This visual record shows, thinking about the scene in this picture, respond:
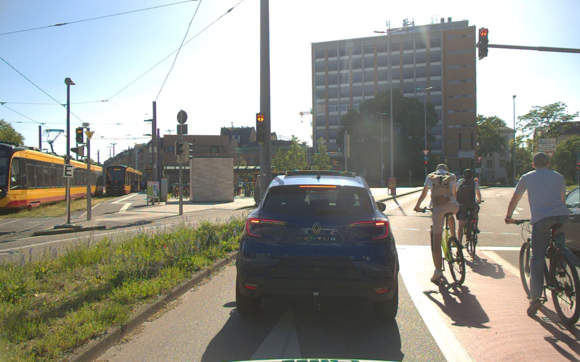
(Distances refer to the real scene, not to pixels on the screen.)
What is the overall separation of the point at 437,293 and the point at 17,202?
23852 mm

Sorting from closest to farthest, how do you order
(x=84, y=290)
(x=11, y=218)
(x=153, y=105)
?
(x=84, y=290) < (x=11, y=218) < (x=153, y=105)

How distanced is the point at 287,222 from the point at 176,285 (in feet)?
6.41

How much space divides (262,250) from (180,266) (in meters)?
2.86

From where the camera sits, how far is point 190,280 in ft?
22.3

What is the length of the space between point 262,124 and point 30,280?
8.86 m

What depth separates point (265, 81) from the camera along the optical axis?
1436 cm

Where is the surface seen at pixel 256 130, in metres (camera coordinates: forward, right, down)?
(13.90, -1.10, -1.29)

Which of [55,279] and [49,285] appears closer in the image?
[49,285]

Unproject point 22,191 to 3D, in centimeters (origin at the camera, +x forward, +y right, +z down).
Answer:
(2507, -1401, 65)

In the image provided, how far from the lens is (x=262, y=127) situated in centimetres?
1412

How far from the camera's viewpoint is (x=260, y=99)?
46.9ft

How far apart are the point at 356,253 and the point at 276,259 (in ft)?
2.65

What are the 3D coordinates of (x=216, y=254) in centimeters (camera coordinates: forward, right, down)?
(864, -139, 129)

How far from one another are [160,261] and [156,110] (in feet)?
101

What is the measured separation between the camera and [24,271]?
6637 millimetres

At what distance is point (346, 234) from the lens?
4.91 m

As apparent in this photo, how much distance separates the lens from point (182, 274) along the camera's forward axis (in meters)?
6.90

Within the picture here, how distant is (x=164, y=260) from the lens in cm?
688

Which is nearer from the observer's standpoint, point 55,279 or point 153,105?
point 55,279

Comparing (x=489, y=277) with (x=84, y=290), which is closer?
(x=84, y=290)

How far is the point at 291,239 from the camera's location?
4981mm

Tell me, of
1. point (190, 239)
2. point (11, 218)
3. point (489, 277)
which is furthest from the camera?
point (11, 218)
